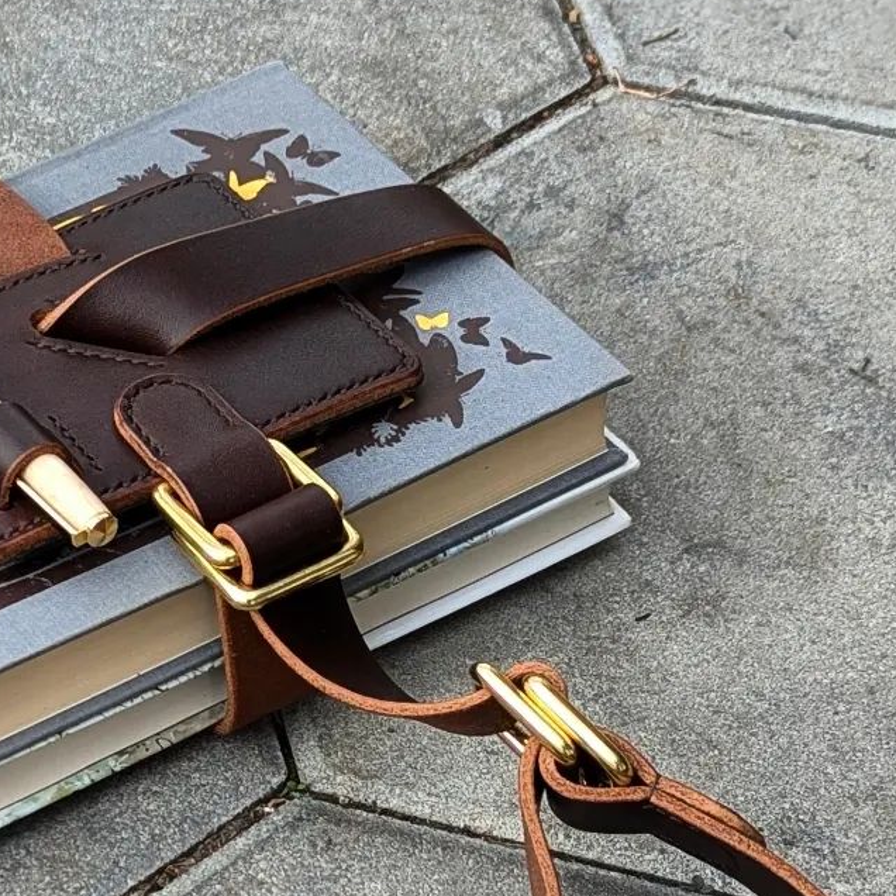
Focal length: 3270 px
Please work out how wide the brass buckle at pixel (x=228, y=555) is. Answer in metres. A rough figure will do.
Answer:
0.04 m
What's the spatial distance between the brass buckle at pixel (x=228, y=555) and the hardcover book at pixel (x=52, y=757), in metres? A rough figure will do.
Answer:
0.06 m
